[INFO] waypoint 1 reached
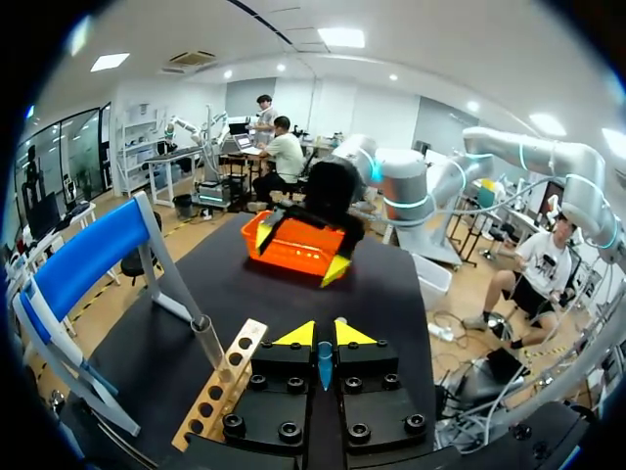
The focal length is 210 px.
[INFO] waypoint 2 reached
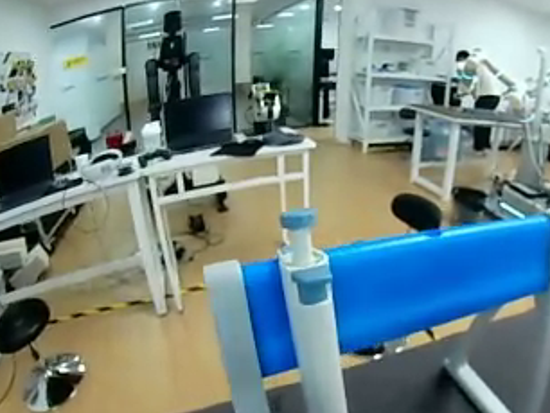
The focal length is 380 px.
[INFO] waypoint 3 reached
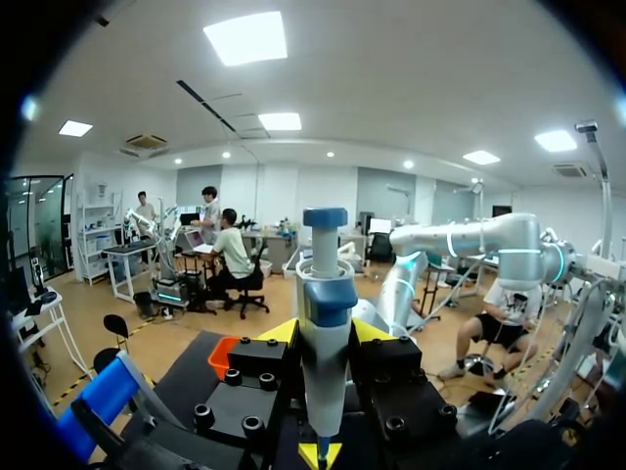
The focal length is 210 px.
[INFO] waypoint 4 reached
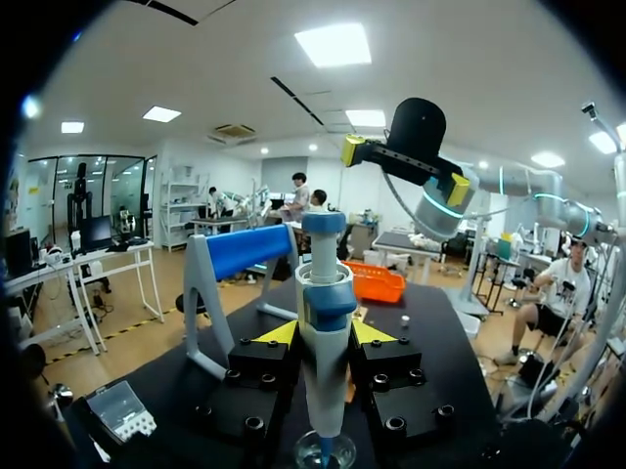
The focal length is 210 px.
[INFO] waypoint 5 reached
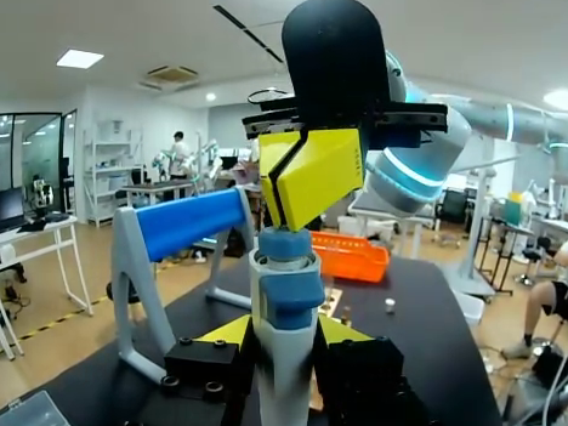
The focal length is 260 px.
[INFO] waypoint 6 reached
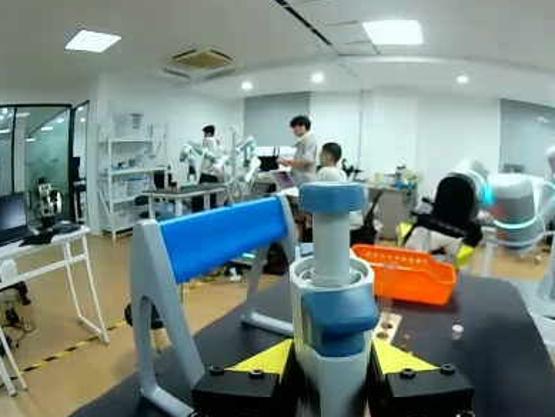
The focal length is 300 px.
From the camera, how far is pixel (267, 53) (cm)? 394.6
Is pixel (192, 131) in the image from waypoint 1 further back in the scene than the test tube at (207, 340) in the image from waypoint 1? yes
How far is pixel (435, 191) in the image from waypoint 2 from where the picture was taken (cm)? 313.3
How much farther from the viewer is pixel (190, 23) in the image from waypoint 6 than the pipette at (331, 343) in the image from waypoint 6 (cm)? 273.1
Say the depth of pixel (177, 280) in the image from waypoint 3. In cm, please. 226.0
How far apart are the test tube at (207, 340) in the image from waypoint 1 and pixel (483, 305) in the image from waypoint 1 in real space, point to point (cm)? 231.2
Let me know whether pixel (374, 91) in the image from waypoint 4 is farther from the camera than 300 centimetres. no
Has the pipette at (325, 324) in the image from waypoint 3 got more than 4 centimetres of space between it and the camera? yes
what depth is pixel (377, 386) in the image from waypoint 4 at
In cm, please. 6.3
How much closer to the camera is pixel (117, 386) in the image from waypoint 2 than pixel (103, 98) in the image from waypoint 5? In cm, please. 218.4
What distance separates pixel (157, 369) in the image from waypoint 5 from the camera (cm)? 31.6
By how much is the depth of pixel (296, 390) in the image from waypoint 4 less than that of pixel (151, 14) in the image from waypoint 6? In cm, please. 214.4
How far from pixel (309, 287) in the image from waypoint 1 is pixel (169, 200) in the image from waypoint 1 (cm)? 301.8
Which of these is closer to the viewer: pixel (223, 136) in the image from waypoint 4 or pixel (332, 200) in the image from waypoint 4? pixel (223, 136) in the image from waypoint 4
